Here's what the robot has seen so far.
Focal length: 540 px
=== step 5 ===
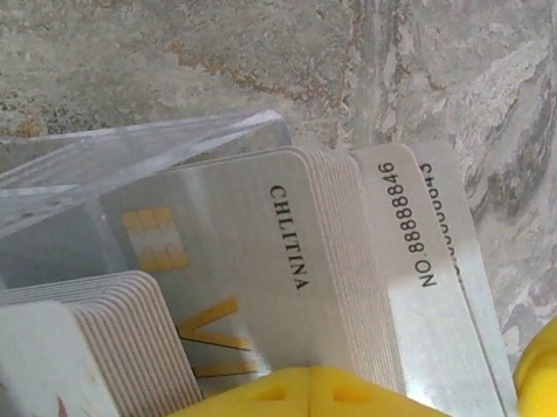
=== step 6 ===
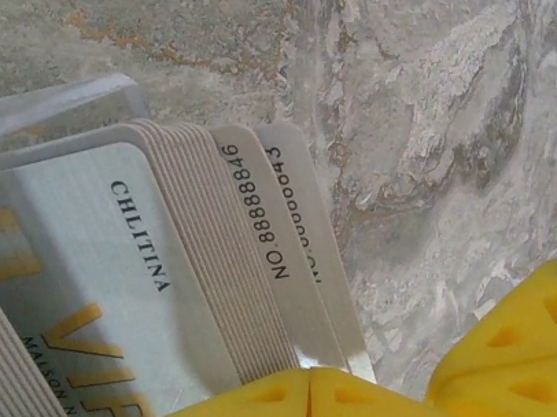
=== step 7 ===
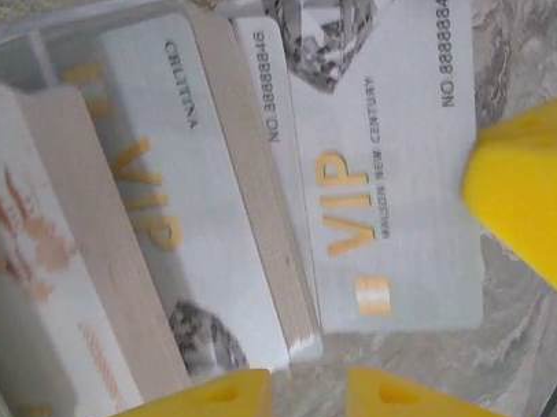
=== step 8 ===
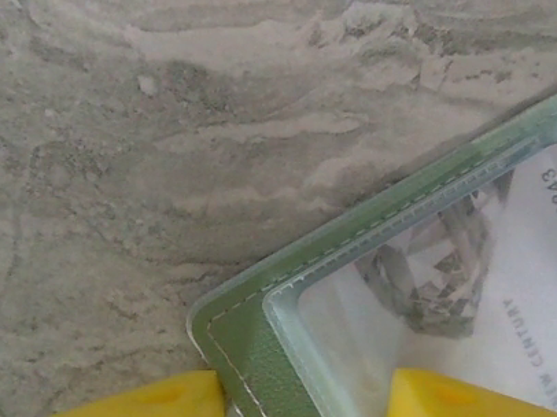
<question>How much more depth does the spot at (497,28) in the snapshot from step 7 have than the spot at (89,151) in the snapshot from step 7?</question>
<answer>Roughly 0.271 metres.</answer>
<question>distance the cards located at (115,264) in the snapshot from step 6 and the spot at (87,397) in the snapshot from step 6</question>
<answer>It comes to 0.025 metres.</answer>
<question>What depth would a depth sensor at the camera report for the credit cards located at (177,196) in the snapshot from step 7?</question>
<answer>Approximately 0.121 metres.</answer>
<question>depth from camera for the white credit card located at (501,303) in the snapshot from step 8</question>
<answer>It's 0.094 metres away.</answer>
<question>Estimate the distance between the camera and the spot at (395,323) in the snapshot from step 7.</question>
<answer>0.138 metres or so.</answer>
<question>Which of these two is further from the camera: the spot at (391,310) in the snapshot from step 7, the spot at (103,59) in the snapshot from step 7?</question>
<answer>Probably the spot at (391,310) in the snapshot from step 7.</answer>
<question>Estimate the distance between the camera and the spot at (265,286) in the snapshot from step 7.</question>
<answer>The camera is 0.129 metres from the spot at (265,286) in the snapshot from step 7.</answer>
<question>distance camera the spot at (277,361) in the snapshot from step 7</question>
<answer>Around 0.136 metres.</answer>
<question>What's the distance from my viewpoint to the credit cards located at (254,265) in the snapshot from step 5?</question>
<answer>0.083 metres, roughly.</answer>
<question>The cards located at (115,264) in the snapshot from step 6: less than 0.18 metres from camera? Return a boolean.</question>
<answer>True</answer>
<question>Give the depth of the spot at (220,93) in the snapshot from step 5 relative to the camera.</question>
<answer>Depth: 0.161 metres.</answer>
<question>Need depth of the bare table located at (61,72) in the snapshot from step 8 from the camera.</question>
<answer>Roughly 0.080 metres from the viewpoint.</answer>
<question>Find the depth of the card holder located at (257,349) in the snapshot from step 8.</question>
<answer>0.092 metres or so.</answer>
